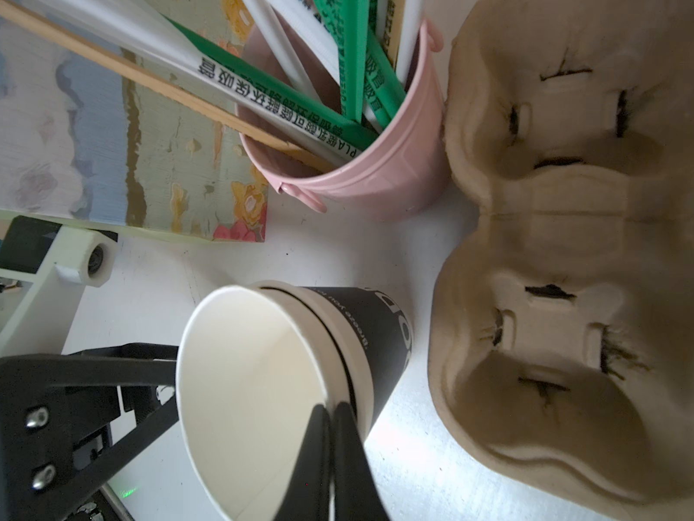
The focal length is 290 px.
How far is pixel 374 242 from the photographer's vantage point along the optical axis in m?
0.230

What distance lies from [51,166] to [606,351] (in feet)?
0.942

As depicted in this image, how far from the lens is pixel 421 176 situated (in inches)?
6.38

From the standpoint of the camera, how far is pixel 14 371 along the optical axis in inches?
4.32

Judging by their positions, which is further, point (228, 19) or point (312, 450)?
point (228, 19)

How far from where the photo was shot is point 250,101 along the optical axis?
0.419ft

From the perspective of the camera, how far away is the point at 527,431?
5.33 inches

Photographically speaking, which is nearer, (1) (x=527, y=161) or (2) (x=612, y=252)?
(2) (x=612, y=252)

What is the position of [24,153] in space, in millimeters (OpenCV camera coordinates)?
(-151, -47, 127)

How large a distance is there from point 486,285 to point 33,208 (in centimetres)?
22.9

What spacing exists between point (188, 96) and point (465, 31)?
5.22 inches

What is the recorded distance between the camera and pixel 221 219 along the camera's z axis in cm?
23.4

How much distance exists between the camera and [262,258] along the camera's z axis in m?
0.280

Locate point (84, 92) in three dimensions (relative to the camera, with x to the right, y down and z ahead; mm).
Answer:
(-138, -82, 144)

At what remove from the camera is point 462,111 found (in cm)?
14.2

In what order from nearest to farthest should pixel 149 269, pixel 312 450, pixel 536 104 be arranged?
pixel 312 450 → pixel 536 104 → pixel 149 269

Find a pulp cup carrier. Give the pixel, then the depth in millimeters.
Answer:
(582, 271), 127 millimeters
